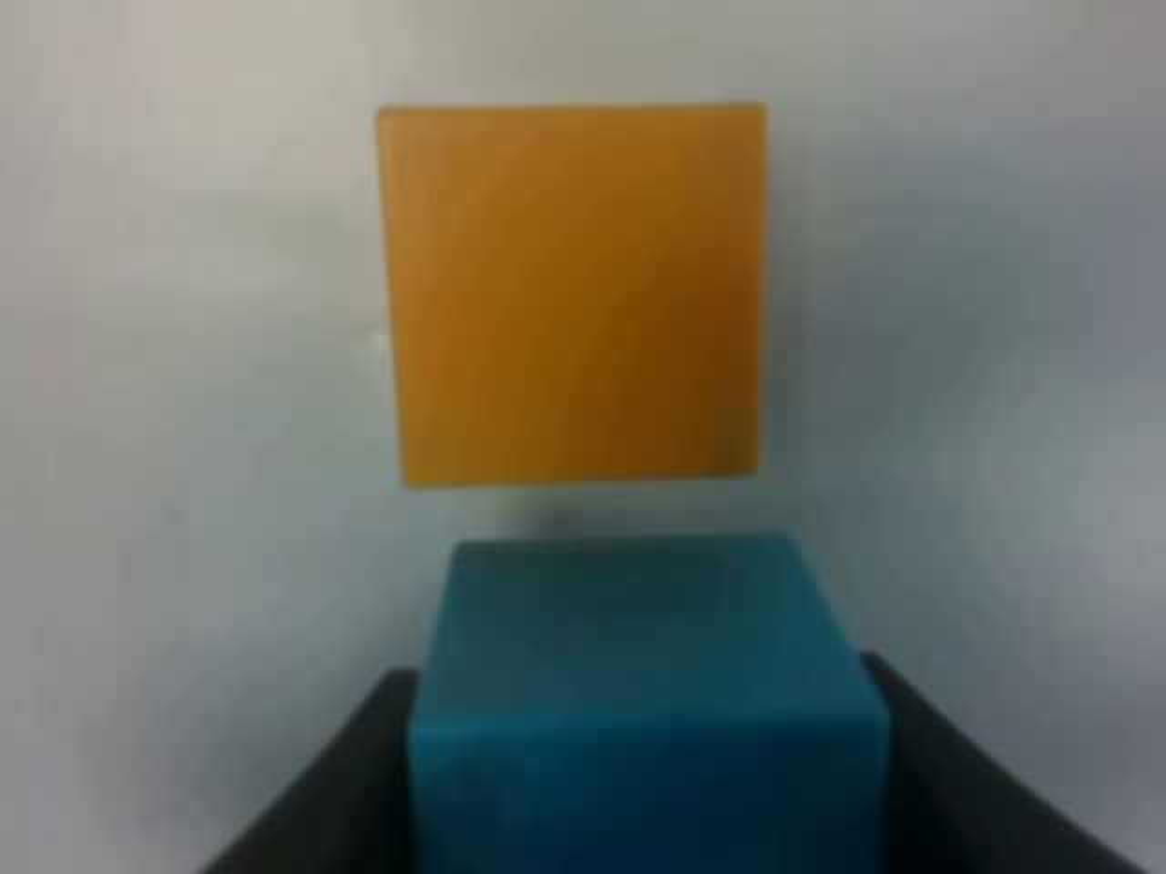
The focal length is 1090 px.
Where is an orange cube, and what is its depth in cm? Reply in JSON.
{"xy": [576, 246], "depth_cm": 11.2}
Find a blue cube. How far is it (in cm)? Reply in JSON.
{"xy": [747, 745], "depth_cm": 10.2}
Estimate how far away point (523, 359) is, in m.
0.11
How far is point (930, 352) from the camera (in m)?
0.15
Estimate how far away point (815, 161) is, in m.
0.15
